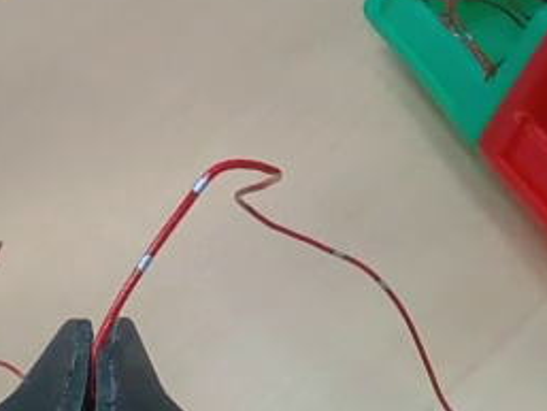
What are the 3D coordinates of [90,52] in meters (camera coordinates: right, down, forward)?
(-0.127, -0.107, 0.577)

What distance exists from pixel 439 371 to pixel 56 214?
0.793ft

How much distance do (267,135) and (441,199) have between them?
108 mm

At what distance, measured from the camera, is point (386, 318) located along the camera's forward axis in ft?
1.271

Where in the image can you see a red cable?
(237, 165)

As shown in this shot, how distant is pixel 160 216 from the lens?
464 millimetres

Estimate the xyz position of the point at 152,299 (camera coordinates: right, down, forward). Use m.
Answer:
(-0.063, 0.048, 0.429)

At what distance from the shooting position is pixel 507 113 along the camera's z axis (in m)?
0.372

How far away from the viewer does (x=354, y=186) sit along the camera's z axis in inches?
17.27

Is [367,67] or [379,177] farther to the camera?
[367,67]

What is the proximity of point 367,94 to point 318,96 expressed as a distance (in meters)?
0.028

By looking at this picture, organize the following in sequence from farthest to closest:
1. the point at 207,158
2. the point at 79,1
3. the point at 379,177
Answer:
the point at 79,1, the point at 207,158, the point at 379,177

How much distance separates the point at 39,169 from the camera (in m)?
0.519

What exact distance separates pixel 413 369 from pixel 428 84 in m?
0.136

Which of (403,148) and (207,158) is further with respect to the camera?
(207,158)

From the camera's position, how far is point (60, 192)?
49.9 cm

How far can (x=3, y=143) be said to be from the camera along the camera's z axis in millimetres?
546

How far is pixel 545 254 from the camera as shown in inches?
15.18
